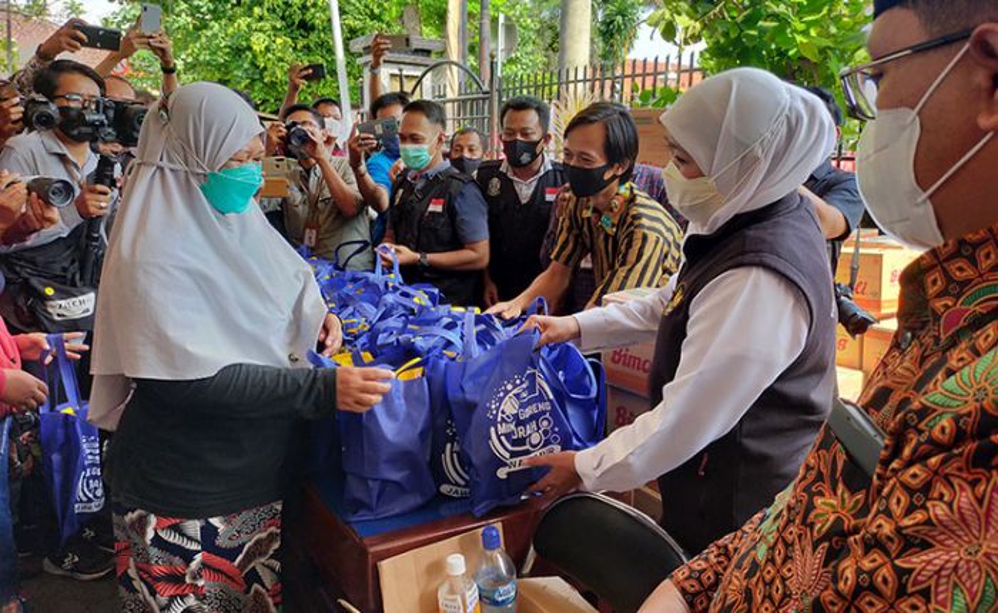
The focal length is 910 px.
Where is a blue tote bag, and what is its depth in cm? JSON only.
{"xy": [70, 451], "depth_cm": 211.5}
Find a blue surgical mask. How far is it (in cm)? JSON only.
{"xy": [233, 187], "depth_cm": 153.9}
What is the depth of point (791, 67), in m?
2.16
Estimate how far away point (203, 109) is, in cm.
151.2
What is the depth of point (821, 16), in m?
2.03
